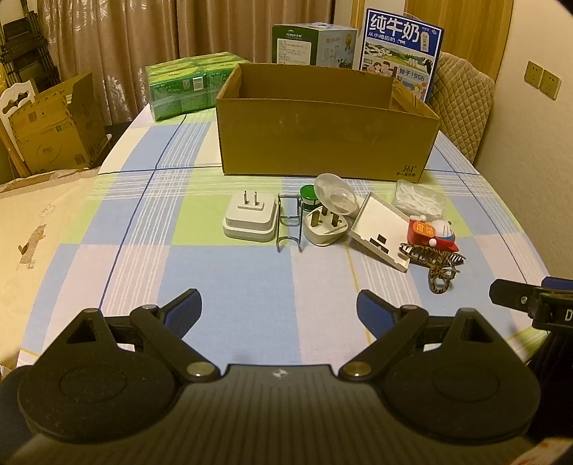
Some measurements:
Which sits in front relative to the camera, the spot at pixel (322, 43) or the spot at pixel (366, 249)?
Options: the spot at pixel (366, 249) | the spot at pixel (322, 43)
the spot at pixel (366, 249)

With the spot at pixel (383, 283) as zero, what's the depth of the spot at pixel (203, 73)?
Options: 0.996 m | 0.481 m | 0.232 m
0.232 m

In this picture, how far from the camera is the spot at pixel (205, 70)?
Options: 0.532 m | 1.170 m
0.532 m

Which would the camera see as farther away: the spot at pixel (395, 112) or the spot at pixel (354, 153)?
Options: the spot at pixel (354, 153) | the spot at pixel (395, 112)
the spot at pixel (354, 153)

